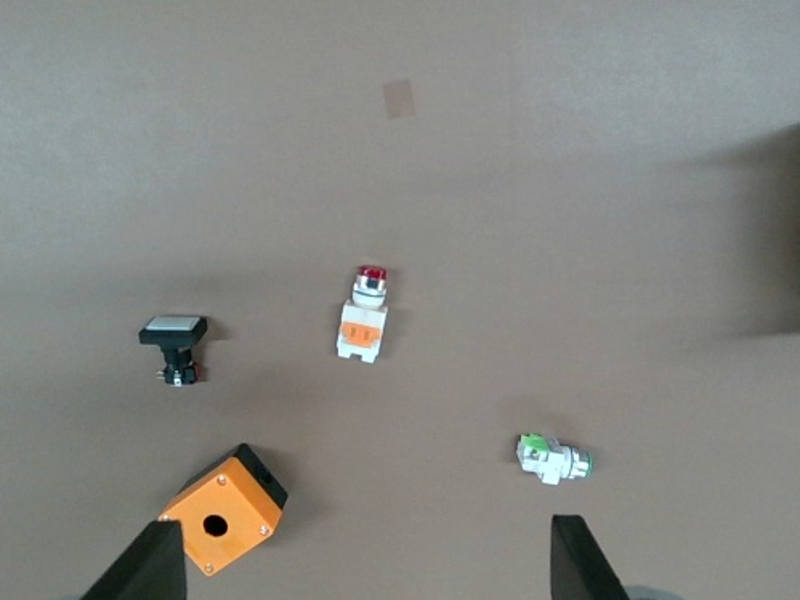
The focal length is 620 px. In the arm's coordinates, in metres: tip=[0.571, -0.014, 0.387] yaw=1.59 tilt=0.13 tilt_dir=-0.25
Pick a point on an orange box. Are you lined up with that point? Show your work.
Orange box: pixel (230, 507)
Going straight down, the gripper lands at: (414, 272)
Gap right in the picture ≈ -0.162 m
Gap up in the picture ≈ -0.193 m
Picture right, in the arm's axes = (cos(yaw), sin(yaw)) = (cos(1.59), sin(1.59)) = (-0.019, 1.000)
Picture up, in the arm's axes = (-sin(yaw), cos(yaw)) = (-1.000, -0.019)
Move = gap right * picture right + gap up * picture up = -0.162 * (-0.019, 1.000) + (-0.193) * (-1.000, -0.019) = (0.196, -0.158) m
Target = tip + move = (0.571, -0.014) + (0.196, -0.158) = (0.767, -0.172) m
Distance to move = sqrt(0.196^2 + (-0.158)^2) = 0.252 m
Lined up (within 0.02 m)? 0.252 >= 0.02, so no
